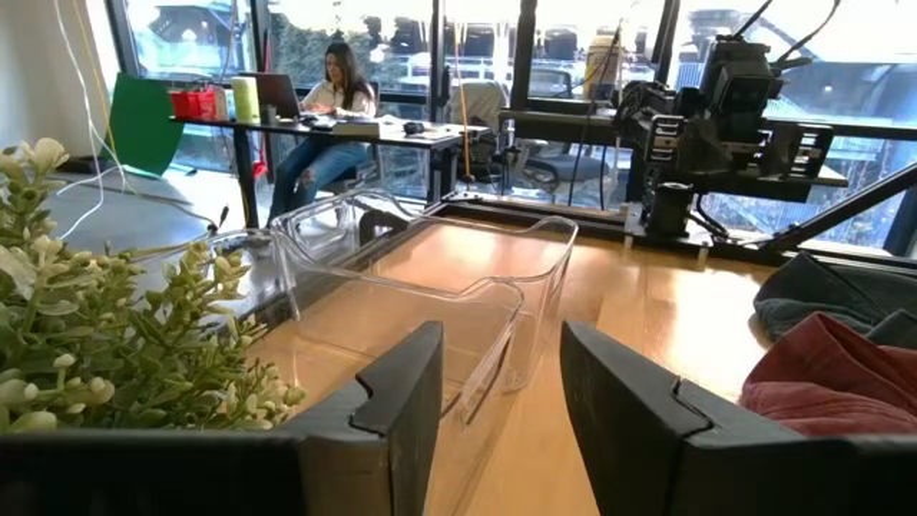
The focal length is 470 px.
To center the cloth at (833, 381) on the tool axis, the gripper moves 10.0 inches to the right and 5.4 inches down.
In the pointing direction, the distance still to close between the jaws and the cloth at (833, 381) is 7.3 inches.
